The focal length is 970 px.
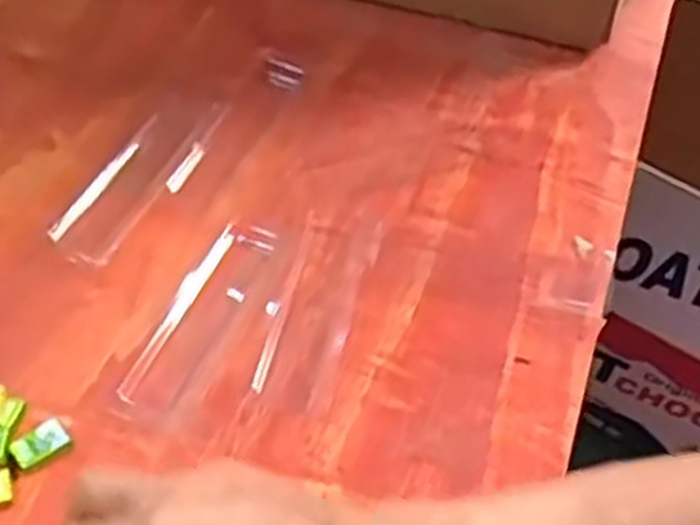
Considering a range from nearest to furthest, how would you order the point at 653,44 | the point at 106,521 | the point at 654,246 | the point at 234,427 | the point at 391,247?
the point at 106,521, the point at 234,427, the point at 391,247, the point at 653,44, the point at 654,246

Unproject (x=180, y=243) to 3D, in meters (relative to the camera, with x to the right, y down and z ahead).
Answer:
(-0.094, -0.010, 0.545)

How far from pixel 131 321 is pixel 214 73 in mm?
185

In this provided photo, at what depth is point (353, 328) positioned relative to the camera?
0.51 m

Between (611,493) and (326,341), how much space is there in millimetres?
185

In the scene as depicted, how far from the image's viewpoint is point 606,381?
1154 millimetres

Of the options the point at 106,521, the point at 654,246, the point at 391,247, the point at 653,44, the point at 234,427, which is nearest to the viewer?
the point at 106,521

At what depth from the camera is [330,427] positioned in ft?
1.56

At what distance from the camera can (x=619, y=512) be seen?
360 millimetres

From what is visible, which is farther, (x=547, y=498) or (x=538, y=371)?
(x=538, y=371)

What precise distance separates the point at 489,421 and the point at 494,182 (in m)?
0.16

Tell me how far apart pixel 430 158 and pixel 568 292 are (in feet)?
0.42

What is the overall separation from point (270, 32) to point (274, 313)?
22.3 cm

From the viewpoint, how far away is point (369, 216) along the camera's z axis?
0.56 metres

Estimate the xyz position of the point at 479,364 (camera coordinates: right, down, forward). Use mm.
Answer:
(67, 53, 500)

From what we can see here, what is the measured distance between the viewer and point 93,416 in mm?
477

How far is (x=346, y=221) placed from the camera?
1.819 feet

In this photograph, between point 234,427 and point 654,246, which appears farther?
point 654,246

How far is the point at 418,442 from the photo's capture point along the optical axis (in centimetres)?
47.0

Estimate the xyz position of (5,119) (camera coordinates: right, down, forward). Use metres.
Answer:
(-0.212, -0.088, 0.617)

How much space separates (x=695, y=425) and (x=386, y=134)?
0.67m

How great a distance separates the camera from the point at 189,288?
524 millimetres

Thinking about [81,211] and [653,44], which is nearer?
[81,211]
